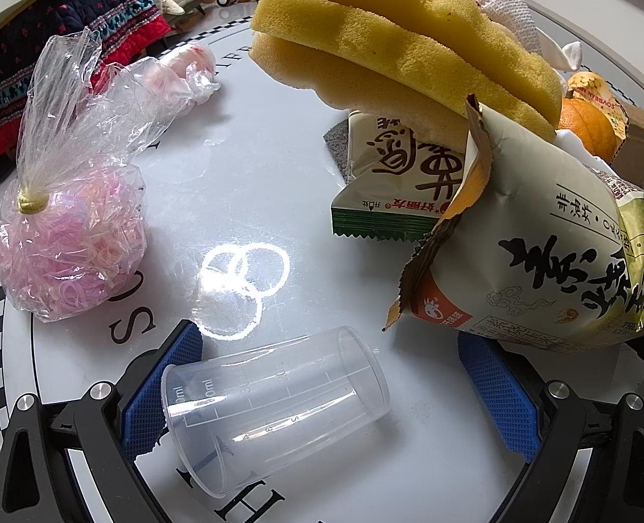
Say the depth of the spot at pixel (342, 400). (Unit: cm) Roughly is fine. 9
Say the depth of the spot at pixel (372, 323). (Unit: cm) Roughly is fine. 12
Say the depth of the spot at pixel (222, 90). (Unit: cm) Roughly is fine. 22
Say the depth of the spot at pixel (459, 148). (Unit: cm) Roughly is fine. 10
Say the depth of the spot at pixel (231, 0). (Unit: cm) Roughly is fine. 193
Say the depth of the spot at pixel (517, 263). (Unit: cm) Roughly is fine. 6
